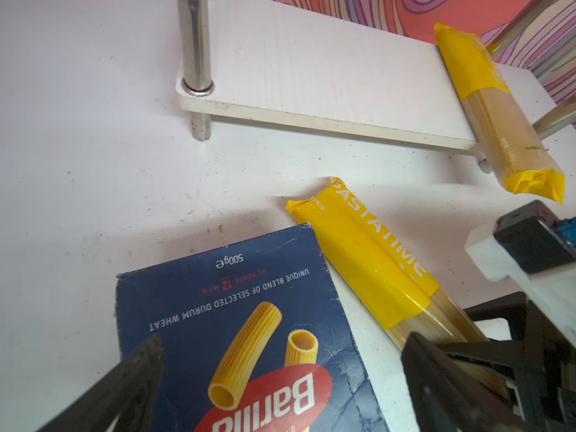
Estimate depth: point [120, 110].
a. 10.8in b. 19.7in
a
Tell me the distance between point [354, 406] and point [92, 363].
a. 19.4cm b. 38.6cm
a
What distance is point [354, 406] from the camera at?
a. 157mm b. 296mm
a
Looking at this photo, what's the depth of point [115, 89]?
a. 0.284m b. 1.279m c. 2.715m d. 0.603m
a
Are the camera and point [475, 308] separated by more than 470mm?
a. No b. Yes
a
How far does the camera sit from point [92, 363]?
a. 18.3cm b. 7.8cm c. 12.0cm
a
